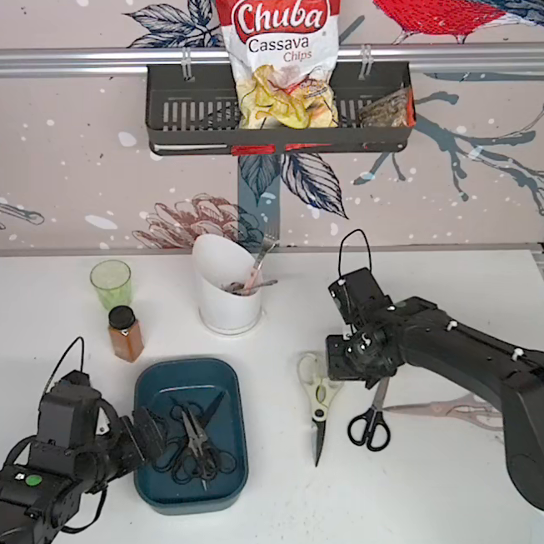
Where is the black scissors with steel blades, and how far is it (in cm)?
(371, 427), 96.9 cm
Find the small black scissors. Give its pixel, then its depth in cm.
(207, 460), 92.4 cm
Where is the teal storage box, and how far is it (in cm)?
(202, 464), 92.3 cm
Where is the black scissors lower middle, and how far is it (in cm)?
(175, 456), 93.8 cm
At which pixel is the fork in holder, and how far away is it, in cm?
(254, 283), 105.4 cm
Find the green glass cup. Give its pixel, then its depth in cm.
(112, 279), 110.8 cm
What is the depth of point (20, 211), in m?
1.209
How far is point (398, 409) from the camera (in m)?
0.993
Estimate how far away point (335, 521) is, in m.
0.884
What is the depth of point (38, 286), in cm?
121.6
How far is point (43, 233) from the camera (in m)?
1.238
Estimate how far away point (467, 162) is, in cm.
115.1
